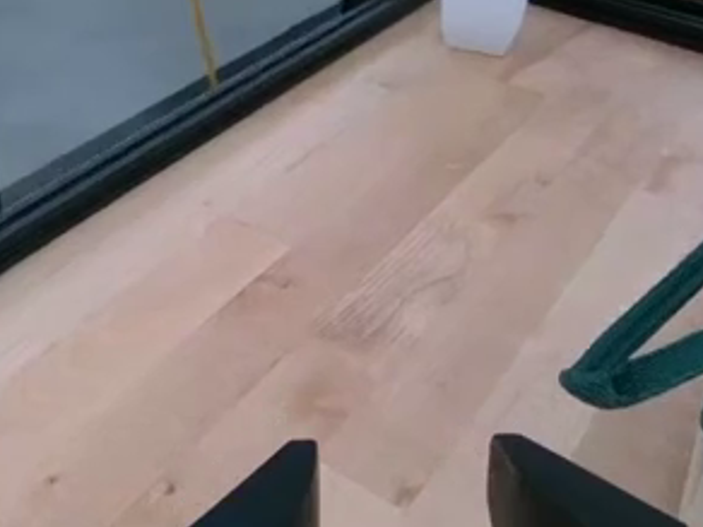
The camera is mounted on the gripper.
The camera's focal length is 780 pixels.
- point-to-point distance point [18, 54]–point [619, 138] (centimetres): 244
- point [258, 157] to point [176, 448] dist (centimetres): 24
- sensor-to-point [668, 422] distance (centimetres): 37
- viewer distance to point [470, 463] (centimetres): 34
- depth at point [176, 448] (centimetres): 34
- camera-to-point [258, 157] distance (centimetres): 52
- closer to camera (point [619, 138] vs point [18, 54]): point [619, 138]
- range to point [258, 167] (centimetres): 51
